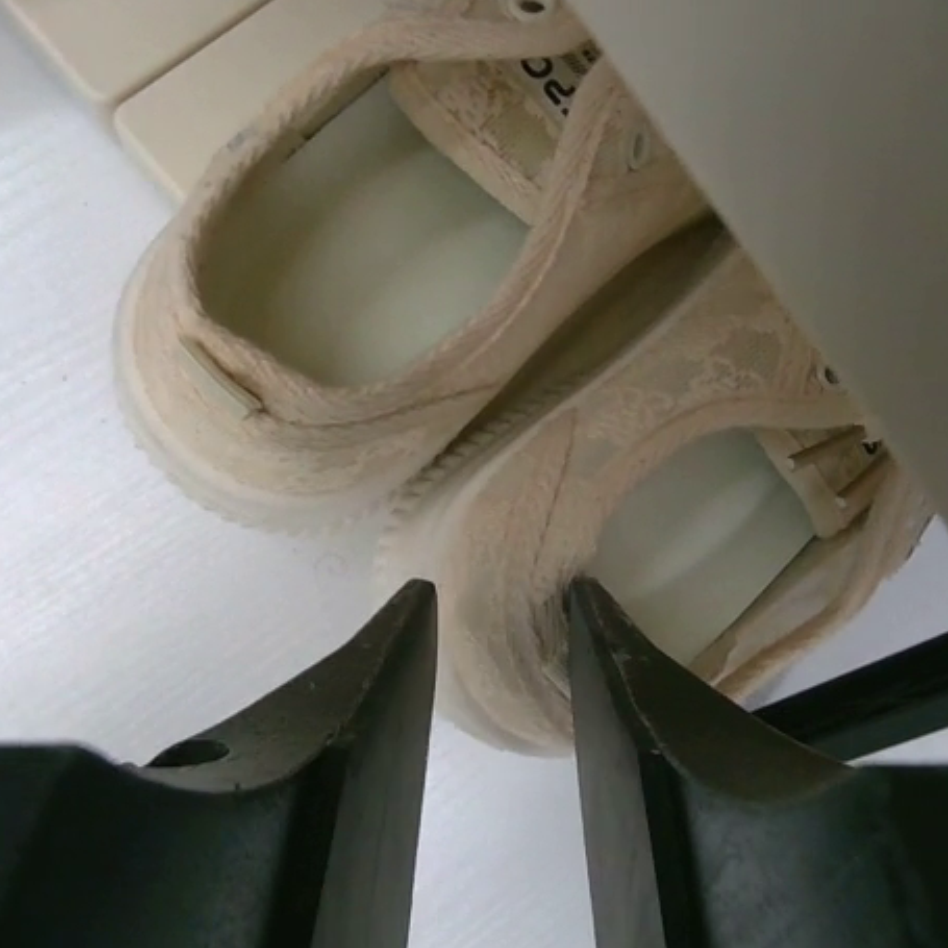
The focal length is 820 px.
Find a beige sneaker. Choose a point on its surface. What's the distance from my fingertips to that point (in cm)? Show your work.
Where the fingertips would meet: pixel (500, 599), depth ≈ 14.9 cm
Beige sneaker: pixel (384, 246), depth ≈ 18.0 cm
Forward = object depth - fingertip depth = 18.0 - 14.9 = 3.1 cm
Right of the fingertips ≈ -2.6 cm
Down from the fingertips ≈ -7.3 cm
Straight-line distance = sqrt(forward^2 + right^2 + down^2) = sqrt(3.1^2 + (-2.6)^2 + (-7.3)^2) = 8.3 cm
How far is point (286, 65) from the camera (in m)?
0.21
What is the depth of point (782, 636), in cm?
16.4
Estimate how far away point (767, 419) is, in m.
0.16
